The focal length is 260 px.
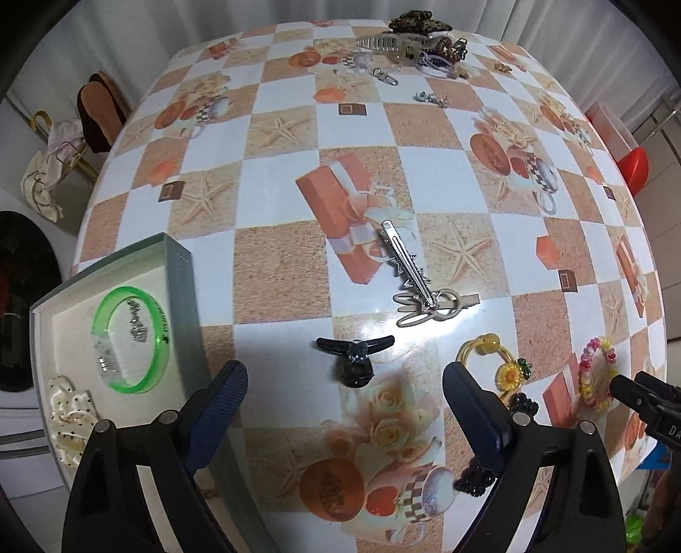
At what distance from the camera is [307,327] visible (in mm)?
157

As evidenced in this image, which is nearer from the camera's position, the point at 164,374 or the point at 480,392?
the point at 480,392

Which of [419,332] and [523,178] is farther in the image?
[523,178]

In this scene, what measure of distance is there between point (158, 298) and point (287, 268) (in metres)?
0.099

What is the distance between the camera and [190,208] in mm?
176

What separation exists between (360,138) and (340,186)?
0.180 ft

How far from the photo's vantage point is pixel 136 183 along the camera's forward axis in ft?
0.596

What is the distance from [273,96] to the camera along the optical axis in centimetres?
20.9

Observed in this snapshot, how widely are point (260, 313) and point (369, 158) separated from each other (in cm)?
14.1

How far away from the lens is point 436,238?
0.172m

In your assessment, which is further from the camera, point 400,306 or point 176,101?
point 176,101

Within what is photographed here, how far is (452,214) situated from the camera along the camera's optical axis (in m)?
0.177

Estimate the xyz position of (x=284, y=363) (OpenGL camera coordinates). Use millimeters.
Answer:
(-36, -44, -152)

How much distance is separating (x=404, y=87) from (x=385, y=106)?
0.051 metres

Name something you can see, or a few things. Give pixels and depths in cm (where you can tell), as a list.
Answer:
- grey tray [181, 272]: 14.5 cm
- cream scrunchie [70, 406]
- yellow sunflower hair tie [496, 362]
- washing machine [21, 297]
- green bangle [129, 337]

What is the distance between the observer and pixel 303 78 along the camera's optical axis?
218mm

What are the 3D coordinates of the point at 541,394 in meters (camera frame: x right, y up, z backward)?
(0.150, -0.078, -0.146)

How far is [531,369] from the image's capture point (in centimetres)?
15.1
